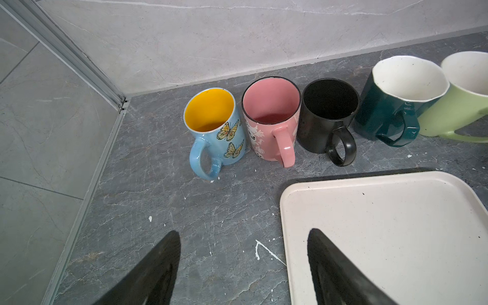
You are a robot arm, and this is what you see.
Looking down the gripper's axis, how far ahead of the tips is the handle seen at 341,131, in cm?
Close to 16.4 centimetres.

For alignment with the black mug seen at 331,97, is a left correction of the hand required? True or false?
False.

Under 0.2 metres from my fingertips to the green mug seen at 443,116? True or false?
False.

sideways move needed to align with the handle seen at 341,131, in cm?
Just about 14.3 centimetres to the right.

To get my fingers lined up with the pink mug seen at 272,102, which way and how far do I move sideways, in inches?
About 2.0 inches to the right.

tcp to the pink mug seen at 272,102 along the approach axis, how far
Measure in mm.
230 millimetres.

